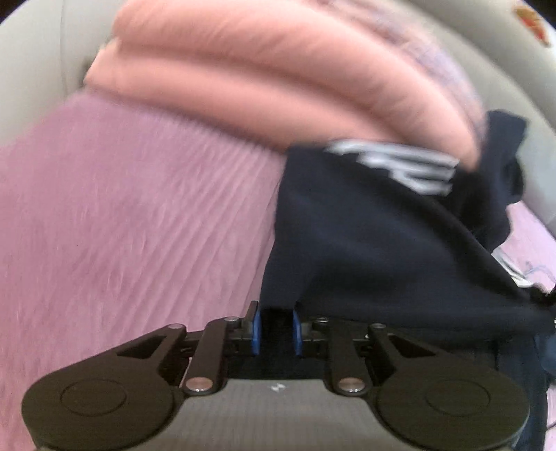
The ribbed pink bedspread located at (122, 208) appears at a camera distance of 7.8 inches.
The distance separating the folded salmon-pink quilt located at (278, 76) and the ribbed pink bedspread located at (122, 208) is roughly 9.1 inches.
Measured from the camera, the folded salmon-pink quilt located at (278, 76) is 10.5 inches away.
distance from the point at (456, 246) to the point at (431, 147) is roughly 5.0 inches
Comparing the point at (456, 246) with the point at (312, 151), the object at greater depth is the point at (312, 151).
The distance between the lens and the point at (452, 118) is 9.6 inches.
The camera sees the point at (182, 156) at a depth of 9.9 inches.
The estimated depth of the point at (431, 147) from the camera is 10.1 inches.
